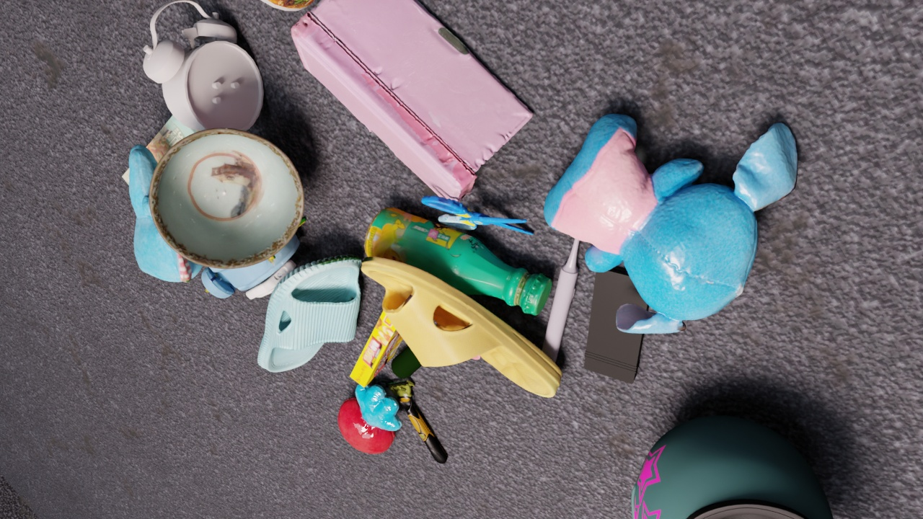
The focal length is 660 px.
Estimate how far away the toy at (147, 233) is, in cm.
84.8
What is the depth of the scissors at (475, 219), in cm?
69.9
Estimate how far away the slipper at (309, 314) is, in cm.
88.3
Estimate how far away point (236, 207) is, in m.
0.711
